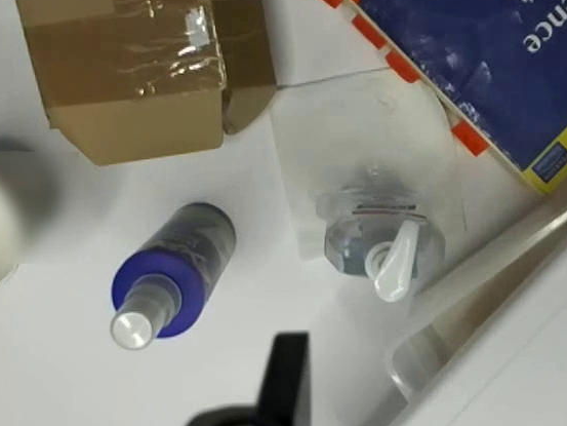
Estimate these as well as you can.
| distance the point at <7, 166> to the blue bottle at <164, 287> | 14.8 cm. |
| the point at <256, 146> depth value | 54.8 cm. |
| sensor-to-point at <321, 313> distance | 57.3 cm. |
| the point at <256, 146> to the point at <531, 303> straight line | 22.6 cm. |
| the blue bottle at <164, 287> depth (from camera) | 41.0 cm. |
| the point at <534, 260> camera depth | 47.3 cm. |
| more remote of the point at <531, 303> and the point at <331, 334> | The point at <331, 334>. |
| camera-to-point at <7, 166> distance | 49.0 cm. |
